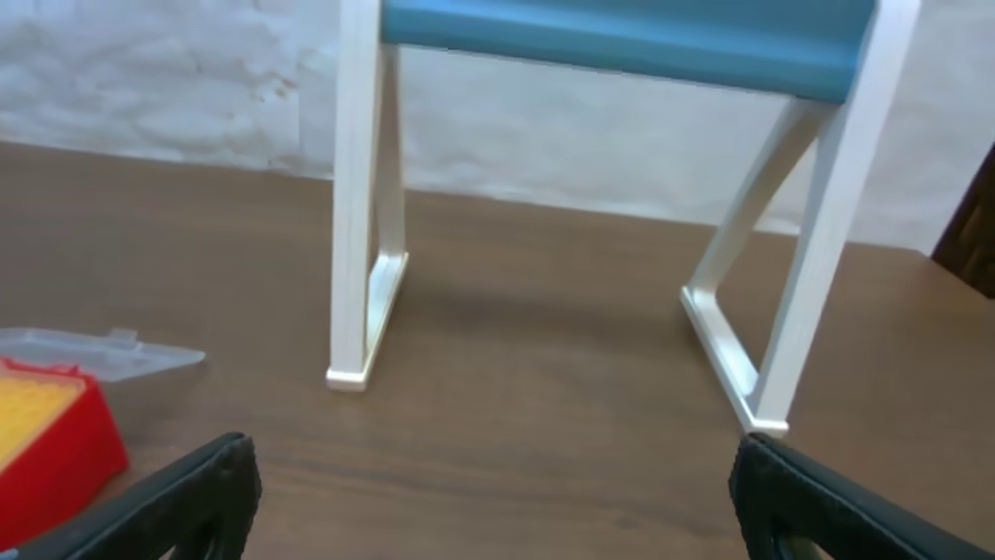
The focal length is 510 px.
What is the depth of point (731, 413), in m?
0.361
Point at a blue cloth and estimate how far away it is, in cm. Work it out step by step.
Location: (768, 45)
Opposite edges: (456, 51), (858, 51)
Size in pixels = 858 - 456 = 402 px
Actual size ≈ 21.9 cm
Depth = focal length * actual size / size in pixels = 510 * 21.9 / 402 = 27.8 cm
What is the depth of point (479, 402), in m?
0.342
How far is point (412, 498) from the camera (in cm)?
27.6
